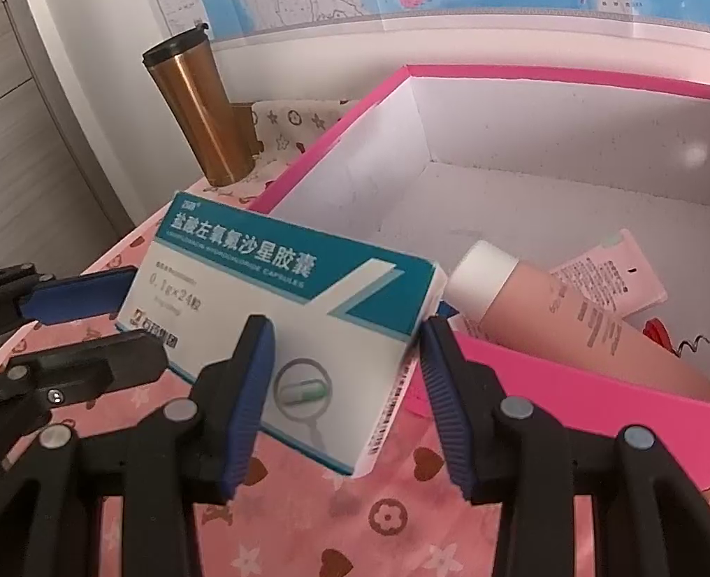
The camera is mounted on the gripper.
Prompt: What depth does the camera see the open pink storage box at (571, 396) at?
Response: 0.140m

Prompt: Note to self: check how much farther the black lid at (177, 47) is from the camera than the white cap at (481, 278).
Response: 0.203m

Prompt: is the smaller pink tube at (606, 278) further away than 0.4m from cam
(yes/no)
Response: No

Prompt: The pink heart-patterned cloth at (384, 573) — depth?
Response: 0.185m

Prompt: how far away is the pink heart-patterned cloth at (384, 573) from the white cap at (481, 278)
Response: 0.156m

Prompt: Work out how far the point at (363, 338) is from the camera's viewpoint.
Response: 0.120m

Prompt: What's the camera depth reading for the point at (682, 421)?
Response: 0.113m

